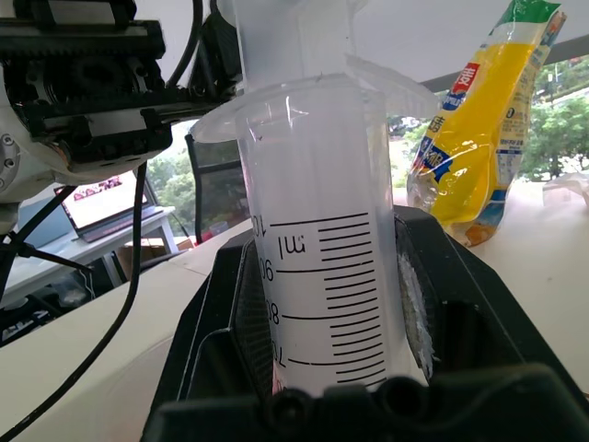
Which is nearer to us in this shot, point column 479, row 175 or point column 248, row 124?
=> Point column 248, row 124.
Work out how far point column 298, row 347 is from the camera's viewpoint.
=> Approximately 8.1 centimeters.
how far is point column 298, row 347 from point column 248, row 124 in real life
=> Approximately 5.0 centimeters.
Along the viewing direction, how far away is point column 182, row 107?
=> Approximately 14.1 centimeters.
Who's farther from the camera here, point column 485, row 88 or point column 409, row 305?
=> Point column 485, row 88.
please estimate depth for point column 189, row 322
=> Approximately 6.7 centimeters.
